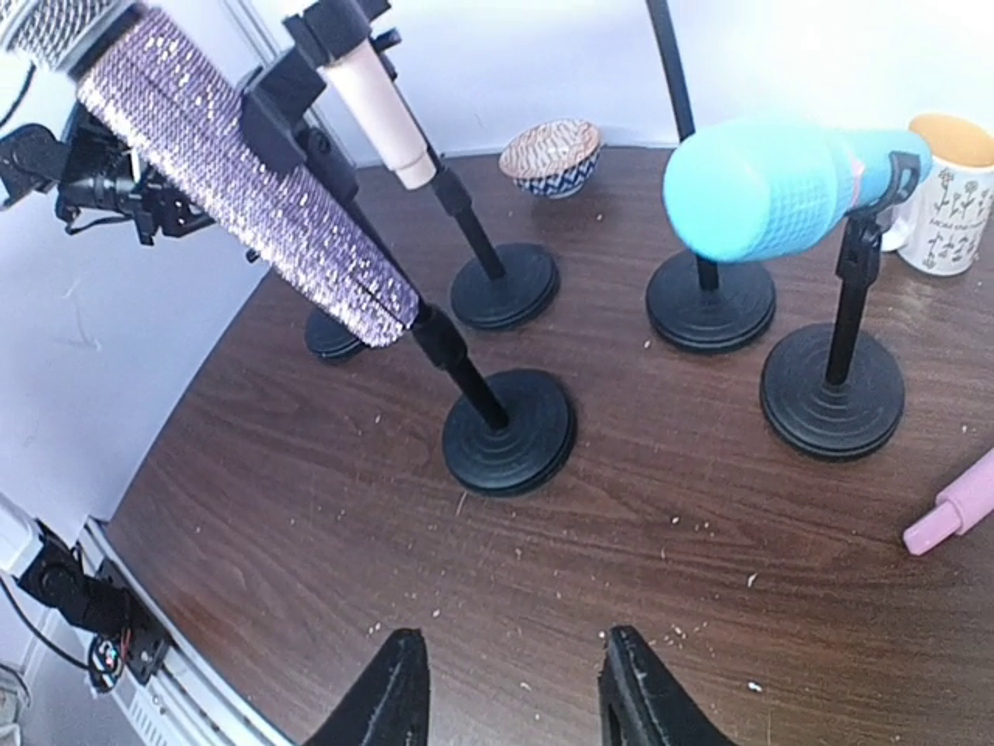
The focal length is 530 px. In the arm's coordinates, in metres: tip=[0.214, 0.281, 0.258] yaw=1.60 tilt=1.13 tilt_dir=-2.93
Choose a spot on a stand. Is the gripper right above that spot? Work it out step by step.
Stand: at (709, 311)
Going straight down, the gripper lands at: (656, 696)
Gap right in the image: about 0.087 m
Gap up in the image: about 0.269 m
Image right, in the arm's axes = (cos(yaw), sin(yaw)) = (cos(1.60), sin(1.60)) = (-0.029, 1.000)
Image up, in the arm's axes = (-sin(yaw), cos(yaw)) = (-1.000, -0.029)
Move = gap right * image right + gap up * image up = 0.087 * (-0.029, 1.000) + 0.269 * (-1.000, -0.029) = (-0.272, 0.079) m
New position = tip + move = (0.214, 0.281) + (-0.272, 0.079) = (-0.058, 0.360) m
Length of the move = sqrt((-0.272)^2 + 0.079^2) = 0.283 m
Lined up (within 0.02 m)? 0.283 >= 0.02, so no
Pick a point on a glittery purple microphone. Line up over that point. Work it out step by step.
Glittery purple microphone: at (143, 76)
Going straight down, the gripper lands at: (656, 696)
Gap right in the image: about -0.081 m
Gap up in the image: about 0.131 m
Image right, in the arm's axes = (cos(yaw), sin(yaw)) = (cos(1.60), sin(1.60)) = (-0.029, 1.000)
Image up, in the arm's axes = (-sin(yaw), cos(yaw)) = (-1.000, -0.029)
Move = gap right * image right + gap up * image up = -0.081 * (-0.029, 1.000) + 0.131 * (-1.000, -0.029) = (-0.129, -0.085) m
New position = tip + move = (0.214, 0.281) + (-0.129, -0.085) = (0.085, 0.196) m
Length of the move = sqrt((-0.129)^2 + (-0.085)^2) = 0.154 m
Already lined up (within 0.02 m)? 0.154 >= 0.02, so no
